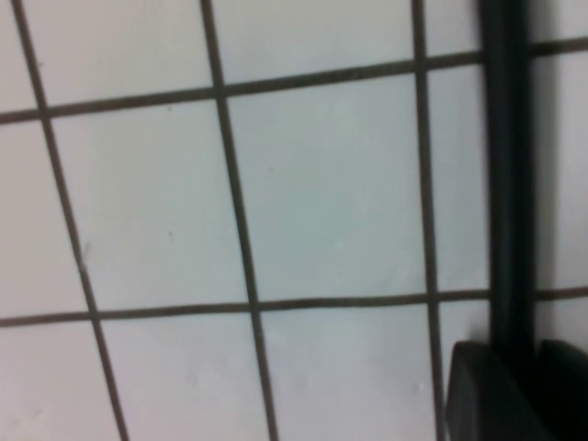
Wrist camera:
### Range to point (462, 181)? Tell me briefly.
Looks like 14.1 cm.

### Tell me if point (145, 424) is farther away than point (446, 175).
Yep

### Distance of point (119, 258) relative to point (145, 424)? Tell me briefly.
5.7 cm or so.

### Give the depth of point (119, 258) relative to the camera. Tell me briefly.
Maybe 16.4 cm.

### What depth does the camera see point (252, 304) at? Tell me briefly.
It's 16.0 cm away.

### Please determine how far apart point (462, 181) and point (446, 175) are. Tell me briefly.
They're about 0.4 cm apart.

